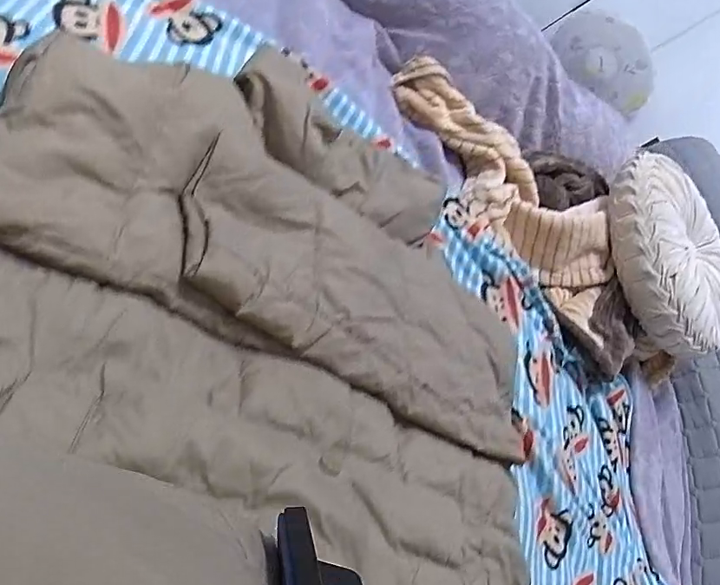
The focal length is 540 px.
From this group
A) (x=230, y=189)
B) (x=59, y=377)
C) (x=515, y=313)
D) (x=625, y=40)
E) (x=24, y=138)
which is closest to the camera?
(x=59, y=377)

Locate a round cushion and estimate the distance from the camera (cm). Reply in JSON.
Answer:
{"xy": [672, 253], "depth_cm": 78.8}

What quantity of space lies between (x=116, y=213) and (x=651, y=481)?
882mm

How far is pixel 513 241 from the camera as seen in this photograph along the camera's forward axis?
840mm

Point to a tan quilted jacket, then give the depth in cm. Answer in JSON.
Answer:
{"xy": [155, 349], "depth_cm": 27.0}

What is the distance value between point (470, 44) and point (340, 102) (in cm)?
40.2

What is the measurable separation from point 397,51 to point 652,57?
5.181 feet

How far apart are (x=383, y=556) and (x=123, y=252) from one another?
0.244 m

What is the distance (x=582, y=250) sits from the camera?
2.769 ft

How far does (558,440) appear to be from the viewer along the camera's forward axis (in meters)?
0.646

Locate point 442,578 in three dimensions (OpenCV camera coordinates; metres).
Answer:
(0.068, 0.202, 0.347)

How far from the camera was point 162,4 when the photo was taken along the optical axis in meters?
0.464

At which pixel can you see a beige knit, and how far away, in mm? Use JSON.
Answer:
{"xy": [520, 200], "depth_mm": 825}

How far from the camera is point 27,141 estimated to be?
0.831 ft

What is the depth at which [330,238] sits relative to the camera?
0.403m

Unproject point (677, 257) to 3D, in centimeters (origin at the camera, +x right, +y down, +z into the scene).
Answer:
(53.9, -8.1, 79.0)

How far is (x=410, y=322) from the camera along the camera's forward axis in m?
0.447

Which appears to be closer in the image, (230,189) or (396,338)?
(230,189)

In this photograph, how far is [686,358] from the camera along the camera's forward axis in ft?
2.774

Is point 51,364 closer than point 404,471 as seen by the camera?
Yes
